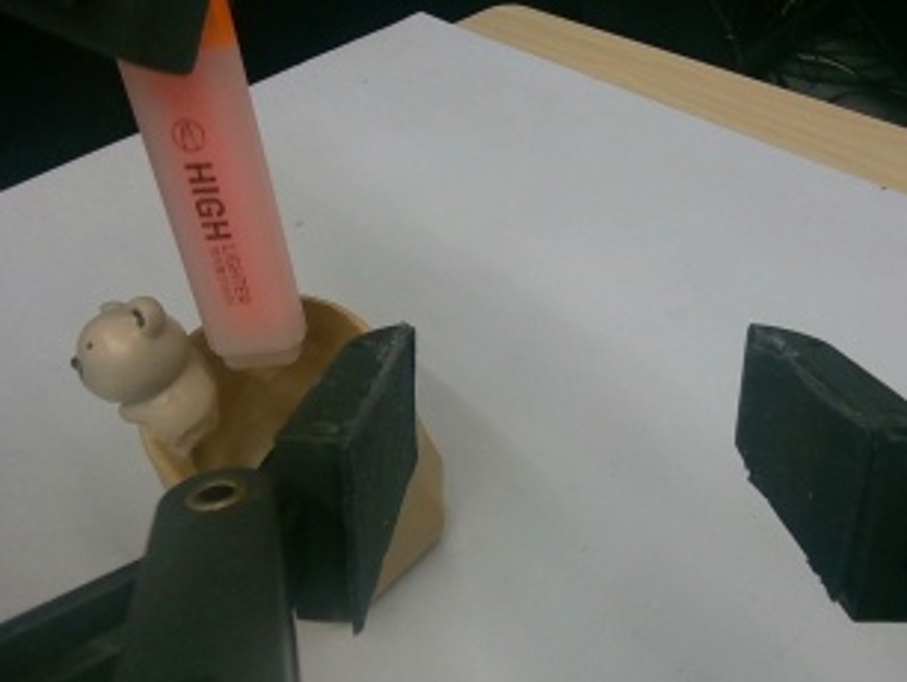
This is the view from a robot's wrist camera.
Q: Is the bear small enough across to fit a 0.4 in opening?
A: No
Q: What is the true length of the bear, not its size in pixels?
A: Approximately 1.6 in.
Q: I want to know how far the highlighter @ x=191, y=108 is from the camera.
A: I'd estimate 5.4 in.
